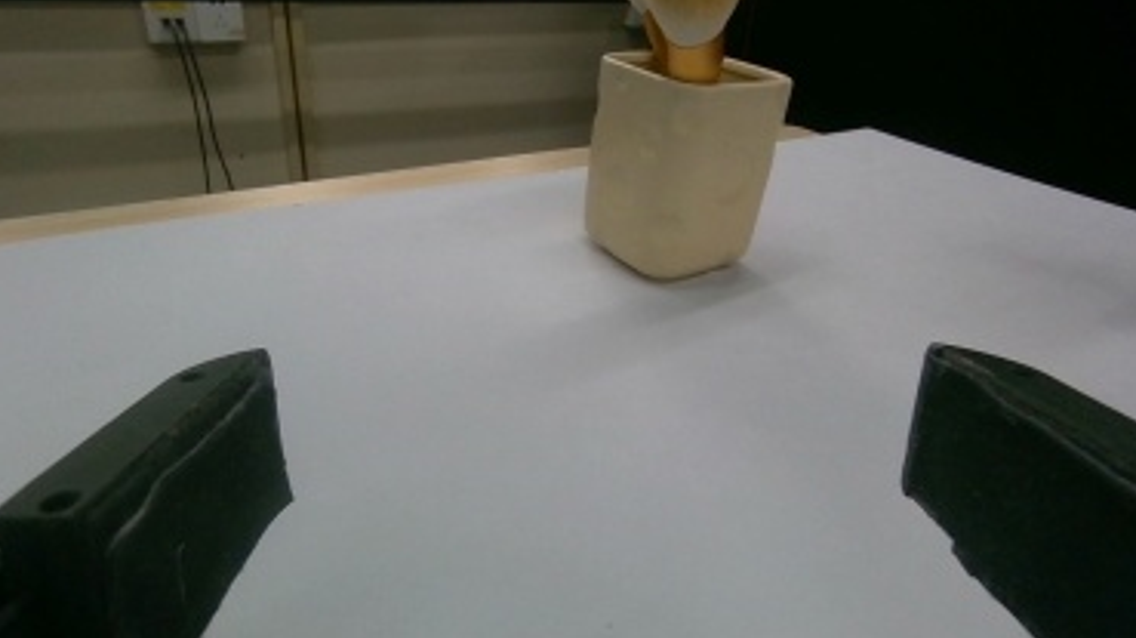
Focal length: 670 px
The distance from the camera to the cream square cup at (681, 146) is 33 centimeters.
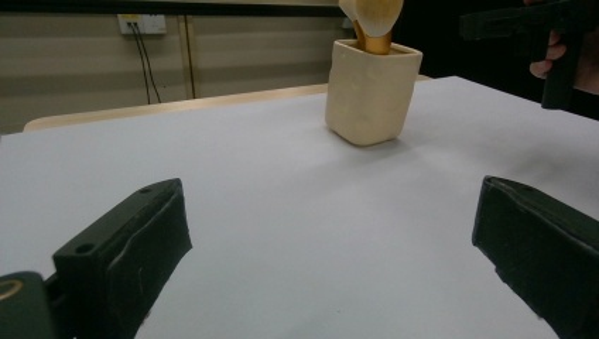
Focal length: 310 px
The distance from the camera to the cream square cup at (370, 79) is 32 centimeters.
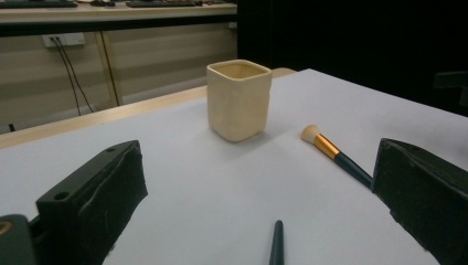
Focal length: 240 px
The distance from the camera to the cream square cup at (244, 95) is 34 centimeters.
